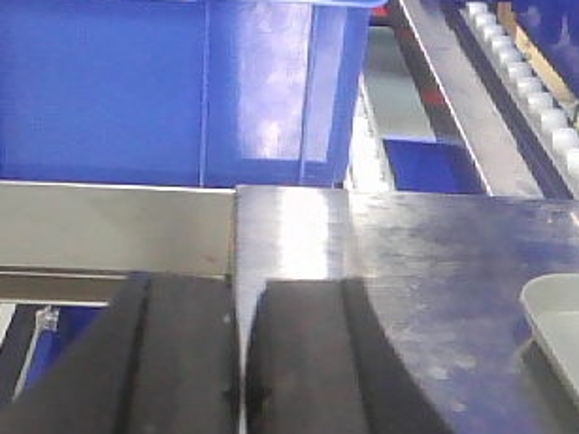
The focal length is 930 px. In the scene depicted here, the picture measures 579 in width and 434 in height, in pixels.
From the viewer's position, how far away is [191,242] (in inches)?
24.30

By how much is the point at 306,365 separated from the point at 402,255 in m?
0.420

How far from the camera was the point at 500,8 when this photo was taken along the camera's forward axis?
1057 mm

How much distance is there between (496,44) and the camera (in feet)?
3.148

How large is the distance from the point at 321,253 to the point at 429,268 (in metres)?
0.056

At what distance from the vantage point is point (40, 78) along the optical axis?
22.36 inches

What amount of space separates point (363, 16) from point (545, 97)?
12.87 inches

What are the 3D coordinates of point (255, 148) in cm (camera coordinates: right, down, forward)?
(-2.2, -4.5, 60.8)

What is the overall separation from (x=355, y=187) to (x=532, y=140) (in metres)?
0.191

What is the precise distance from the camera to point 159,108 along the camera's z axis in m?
0.587

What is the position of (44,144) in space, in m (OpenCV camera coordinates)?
(-0.158, -0.046, 0.596)

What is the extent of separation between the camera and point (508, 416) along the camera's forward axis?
0.393 metres

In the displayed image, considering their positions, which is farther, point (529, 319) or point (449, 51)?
point (449, 51)

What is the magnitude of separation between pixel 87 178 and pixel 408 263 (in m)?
0.227

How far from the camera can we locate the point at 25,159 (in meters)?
0.602

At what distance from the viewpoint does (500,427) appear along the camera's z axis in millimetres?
386

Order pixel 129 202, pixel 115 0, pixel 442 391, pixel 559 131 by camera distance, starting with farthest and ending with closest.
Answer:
pixel 559 131 → pixel 129 202 → pixel 115 0 → pixel 442 391

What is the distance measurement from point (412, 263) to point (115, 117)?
0.211 meters

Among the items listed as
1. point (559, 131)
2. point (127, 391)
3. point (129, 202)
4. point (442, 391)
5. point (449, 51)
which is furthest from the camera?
point (449, 51)

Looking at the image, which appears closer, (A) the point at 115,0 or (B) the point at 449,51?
(A) the point at 115,0

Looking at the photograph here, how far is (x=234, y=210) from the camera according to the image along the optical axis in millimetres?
562

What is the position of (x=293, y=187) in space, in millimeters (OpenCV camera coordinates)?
(2, -18, 588)

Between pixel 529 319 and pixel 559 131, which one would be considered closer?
pixel 529 319
